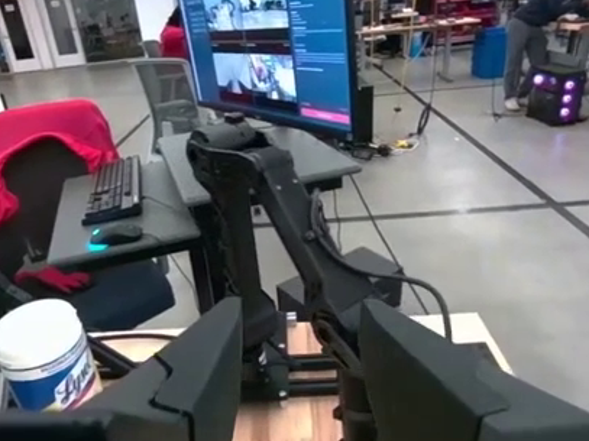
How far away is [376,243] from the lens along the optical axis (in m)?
2.813

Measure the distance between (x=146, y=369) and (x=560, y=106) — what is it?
199.50 inches

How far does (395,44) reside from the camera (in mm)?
6471

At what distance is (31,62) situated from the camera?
5.215m

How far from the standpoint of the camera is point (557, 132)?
433.8 cm

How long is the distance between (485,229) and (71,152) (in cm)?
233.4

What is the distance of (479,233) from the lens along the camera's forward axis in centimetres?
285.9

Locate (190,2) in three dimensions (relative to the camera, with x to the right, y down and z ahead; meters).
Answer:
(-0.287, -0.597, 1.283)

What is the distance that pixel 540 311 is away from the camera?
7.260 ft

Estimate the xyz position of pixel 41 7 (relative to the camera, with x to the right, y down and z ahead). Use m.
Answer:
(-2.782, -2.335, 4.991)

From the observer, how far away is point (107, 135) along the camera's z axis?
1643 millimetres

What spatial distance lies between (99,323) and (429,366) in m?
1.481

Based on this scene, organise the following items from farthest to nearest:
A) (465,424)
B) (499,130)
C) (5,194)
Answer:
(499,130)
(5,194)
(465,424)

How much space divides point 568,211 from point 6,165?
10.066ft

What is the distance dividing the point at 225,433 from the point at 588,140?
15.459 feet

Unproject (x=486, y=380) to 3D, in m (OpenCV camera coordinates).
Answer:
(0.027, 0.023, 0.069)

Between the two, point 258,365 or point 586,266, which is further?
point 586,266

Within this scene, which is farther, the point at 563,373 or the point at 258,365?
the point at 563,373

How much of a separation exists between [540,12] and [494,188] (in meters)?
2.359

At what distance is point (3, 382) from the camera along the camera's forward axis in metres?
0.652

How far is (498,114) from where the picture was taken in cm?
490.5

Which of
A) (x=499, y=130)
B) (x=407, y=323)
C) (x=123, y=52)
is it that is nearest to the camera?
(x=407, y=323)

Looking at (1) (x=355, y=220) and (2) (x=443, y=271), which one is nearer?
(2) (x=443, y=271)
